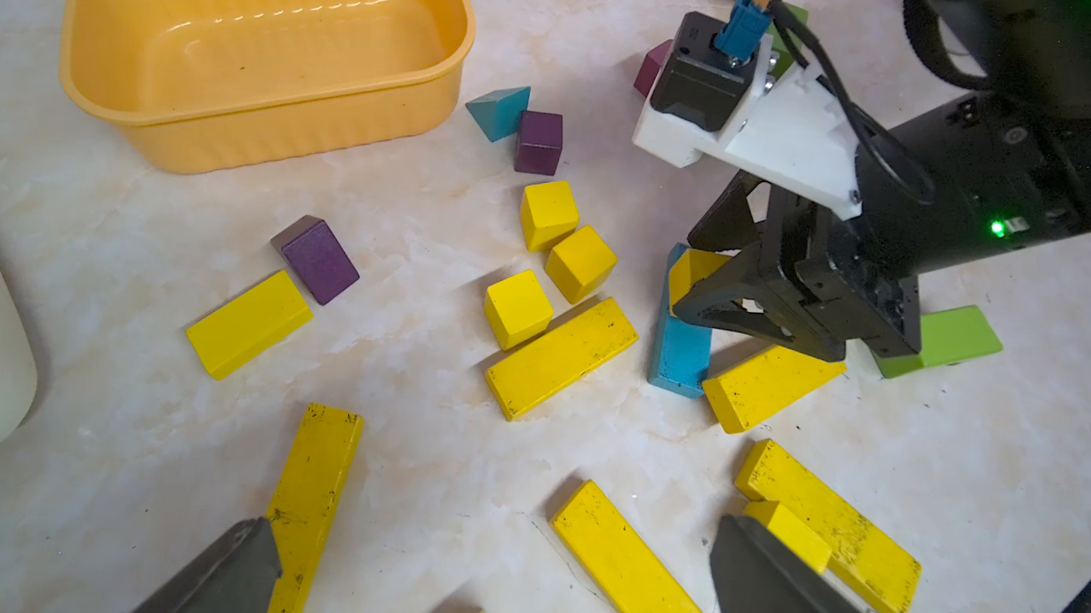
If someone looks at this photo as it is, which side, left or right, should they search for the yellow bar at 306,501? Answer: left
Moving sideways at a steady speed, the yellow bar at 306,501 would exit the picture slowest by heading which way, left or right? Answer: right
